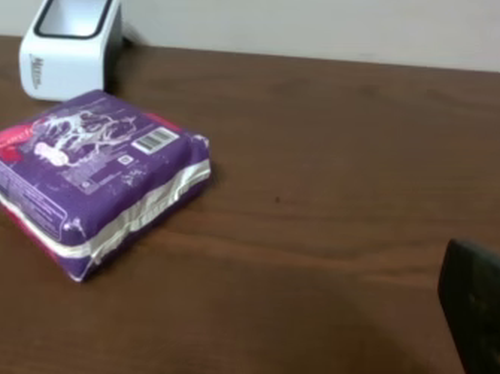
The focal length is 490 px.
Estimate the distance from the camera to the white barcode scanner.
roughly 46.8 cm
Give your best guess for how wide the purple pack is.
roughly 12.0 cm
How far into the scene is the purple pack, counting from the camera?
roughly 30.9 cm
